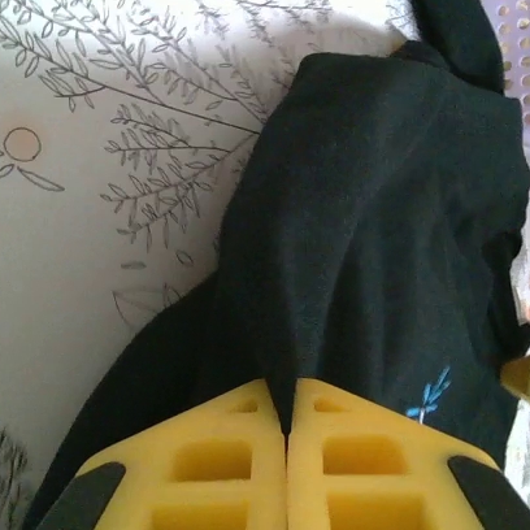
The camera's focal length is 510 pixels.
Question: Give the horizontal offset in the image from the fingertips to the T-shirt at (376, 244). Answer in a sentence.
Answer: The lateral move that lines the hand up with the T-shirt at (376, 244) is 41 mm right.

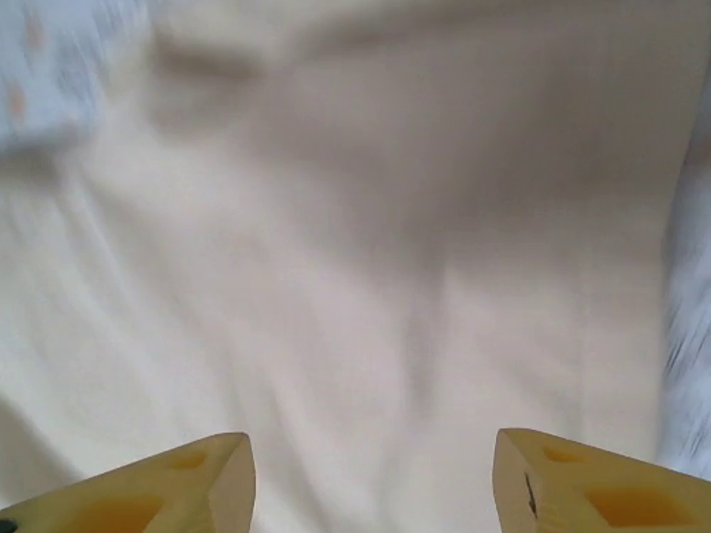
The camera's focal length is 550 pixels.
Question: Give the horizontal offset in the image from the fingertips to the fabric at (375, 488). Answer in a sentence.
Answer: The lateral move that lines the hand up with the fabric at (375, 488) is 2 mm right.

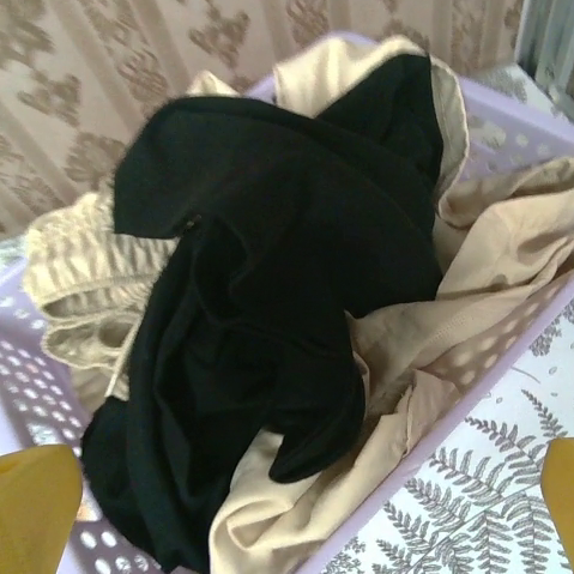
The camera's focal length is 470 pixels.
Question: Give the horizontal offset in the image from the fingertips to the black T-shirt at (278, 287). Answer in a sentence.
Answer: The lateral move that lines the hand up with the black T-shirt at (278, 287) is 10 mm left.

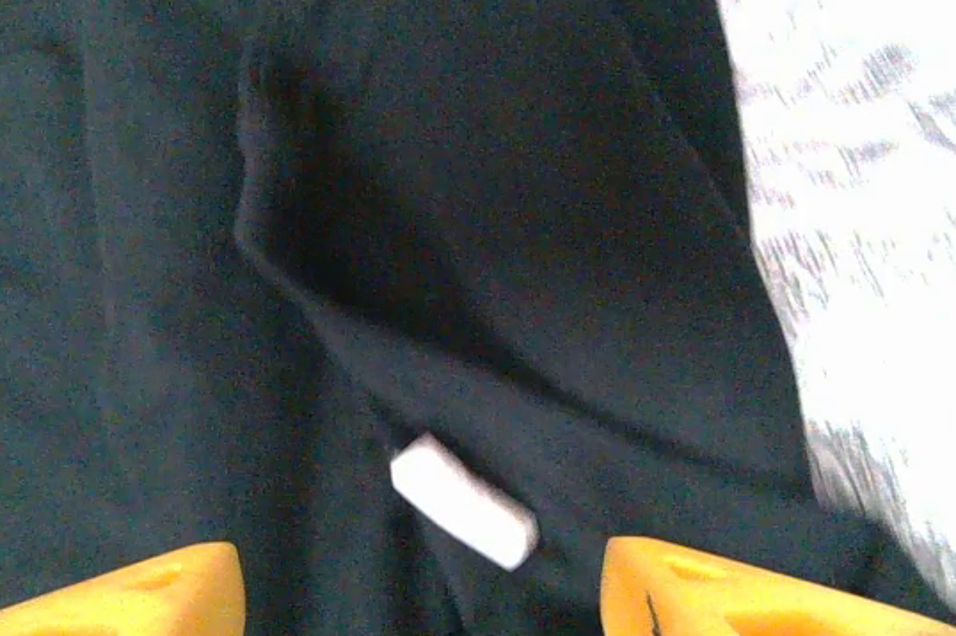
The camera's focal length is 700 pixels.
Question: Give the horizontal offset in the image from the fingertips to the small white label. Answer in a sentence.
Answer: The lateral move that lines the hand up with the small white label is 10 mm right.

